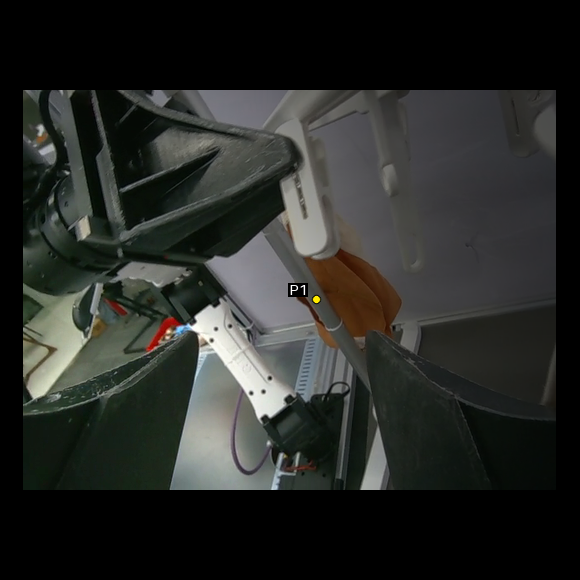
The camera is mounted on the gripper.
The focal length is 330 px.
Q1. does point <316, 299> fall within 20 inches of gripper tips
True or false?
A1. True.

